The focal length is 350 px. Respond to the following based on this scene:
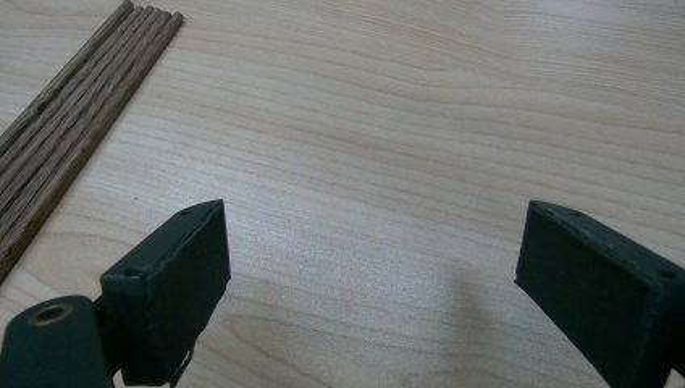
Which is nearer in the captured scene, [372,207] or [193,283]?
[193,283]

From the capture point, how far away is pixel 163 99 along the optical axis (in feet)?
0.512

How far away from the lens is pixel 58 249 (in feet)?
0.415

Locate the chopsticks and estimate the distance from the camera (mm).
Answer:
[71, 122], 147 mm

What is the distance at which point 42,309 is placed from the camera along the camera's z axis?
58 mm

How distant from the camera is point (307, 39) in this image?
0.559 ft

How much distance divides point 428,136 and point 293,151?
0.056 m

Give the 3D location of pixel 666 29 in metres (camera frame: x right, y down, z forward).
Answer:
(0.158, -0.080, 0.170)

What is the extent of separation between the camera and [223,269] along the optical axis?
0.087 metres

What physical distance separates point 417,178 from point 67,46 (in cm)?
18.1

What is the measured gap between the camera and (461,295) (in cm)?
11.7

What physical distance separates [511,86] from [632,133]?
52 millimetres

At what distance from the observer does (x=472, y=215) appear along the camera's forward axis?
0.426 ft

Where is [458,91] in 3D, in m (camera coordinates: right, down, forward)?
(0.052, -0.045, 0.155)

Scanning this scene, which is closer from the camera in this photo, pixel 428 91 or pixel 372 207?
pixel 372 207

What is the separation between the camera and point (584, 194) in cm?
13.3

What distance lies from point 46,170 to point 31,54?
0.076 metres

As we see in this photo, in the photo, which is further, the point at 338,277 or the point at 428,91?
the point at 428,91
